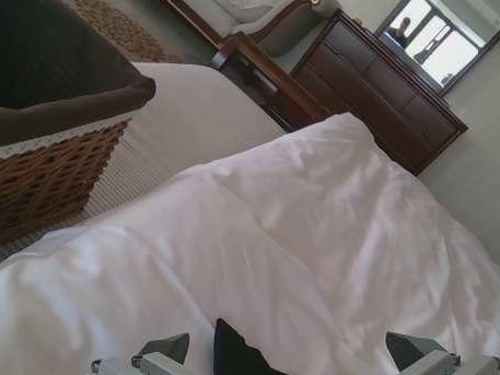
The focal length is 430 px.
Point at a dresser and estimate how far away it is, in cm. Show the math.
Location: (347, 70)
Edges: (314, 43), (444, 149)
Span in pixels = √((444 - 314)² + (149 - 43)²) = 168 px
True span ≈ 112.6 cm
Distance = focal length · true span / span in pixels = 430 · 112.6 / 168 = 288.2 cm
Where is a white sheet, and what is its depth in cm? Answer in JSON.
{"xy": [301, 237], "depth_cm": 59.9}
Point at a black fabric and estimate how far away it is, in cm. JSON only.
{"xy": [237, 360], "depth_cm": 35.3}
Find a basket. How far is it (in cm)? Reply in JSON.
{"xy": [16, 132], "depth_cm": 34.0}
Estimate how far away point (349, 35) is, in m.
2.817
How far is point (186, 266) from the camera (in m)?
0.363
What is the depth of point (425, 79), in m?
3.160
